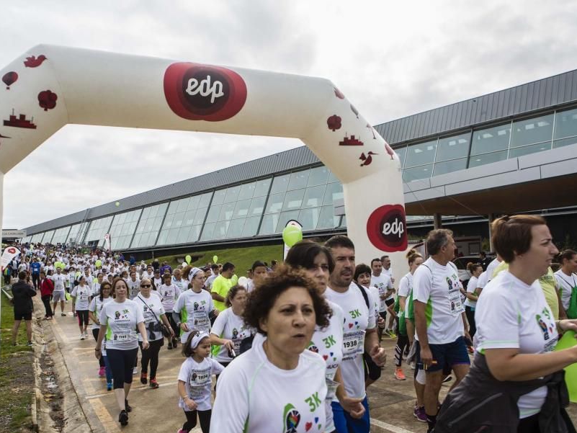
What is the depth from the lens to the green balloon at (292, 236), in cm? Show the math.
Edges: (291, 222), (291, 247)
True size across the view: about 32.8 cm
Apparent size = 247 - 222 = 25 px
Focal length: about 450 px
Depth = focal length * true size / apparent size = 450 * 32.8 / 25 = 590.4 cm
